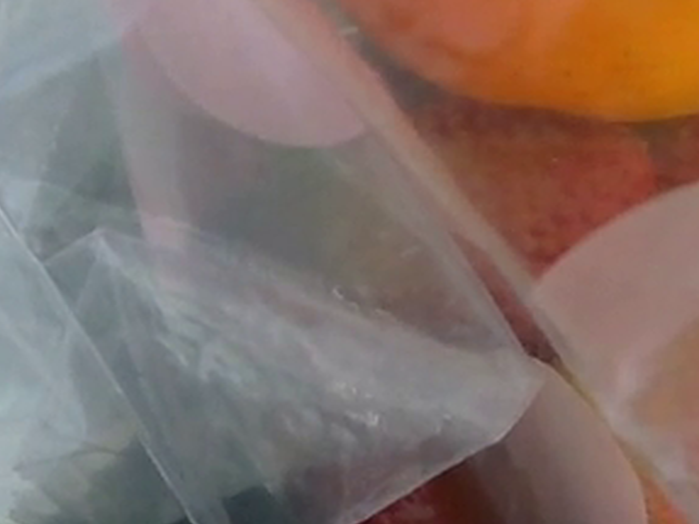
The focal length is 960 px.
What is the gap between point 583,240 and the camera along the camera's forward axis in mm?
120

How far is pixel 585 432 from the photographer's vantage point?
119 millimetres

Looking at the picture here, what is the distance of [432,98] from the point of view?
0.119 meters

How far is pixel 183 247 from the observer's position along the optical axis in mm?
121

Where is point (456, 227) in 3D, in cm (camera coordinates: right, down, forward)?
(1.3, -0.4, 12.1)

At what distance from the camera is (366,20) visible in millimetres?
115

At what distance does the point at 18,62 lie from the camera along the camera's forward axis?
0.115m

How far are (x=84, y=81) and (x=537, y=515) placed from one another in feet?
0.254

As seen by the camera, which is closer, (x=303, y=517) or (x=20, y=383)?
(x=303, y=517)

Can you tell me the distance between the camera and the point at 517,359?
0.389 ft

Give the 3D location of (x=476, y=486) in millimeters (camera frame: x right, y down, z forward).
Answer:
(15, 28, 119)

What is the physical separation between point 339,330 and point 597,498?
0.037 metres

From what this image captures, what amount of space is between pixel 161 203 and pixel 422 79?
0.036 metres

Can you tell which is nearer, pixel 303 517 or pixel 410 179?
pixel 303 517

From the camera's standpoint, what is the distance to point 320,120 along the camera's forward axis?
0.118m

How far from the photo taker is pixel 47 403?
133 mm

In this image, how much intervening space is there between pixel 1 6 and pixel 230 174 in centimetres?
3.4

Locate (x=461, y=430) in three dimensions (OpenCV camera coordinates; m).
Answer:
(0.013, 0.020, 0.114)

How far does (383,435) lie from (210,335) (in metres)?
0.024
